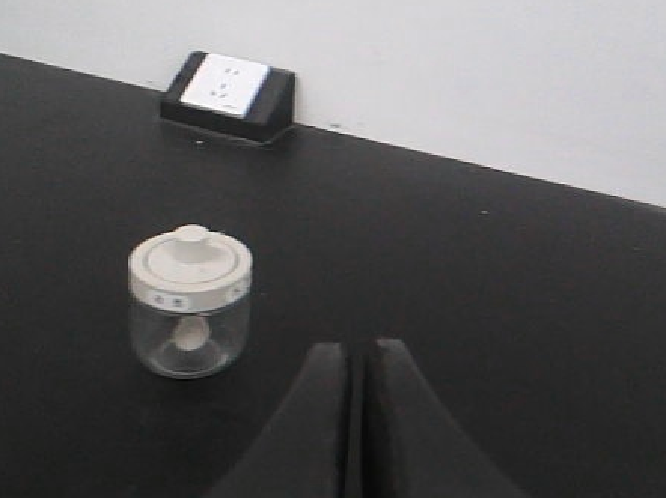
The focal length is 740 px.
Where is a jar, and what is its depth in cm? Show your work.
Position in the image: (187, 271)
Edge pixels: (189, 224), (189, 378)
Size in pixels = 378 - 224 = 154 px
Actual size ~ 10.5 cm
Distance from the camera = focal length * actual size / size in pixels = 740 * 10.5 / 154 = 50.5 cm
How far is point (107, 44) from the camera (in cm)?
101.9
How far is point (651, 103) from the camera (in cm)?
82.0
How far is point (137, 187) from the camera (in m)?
0.760
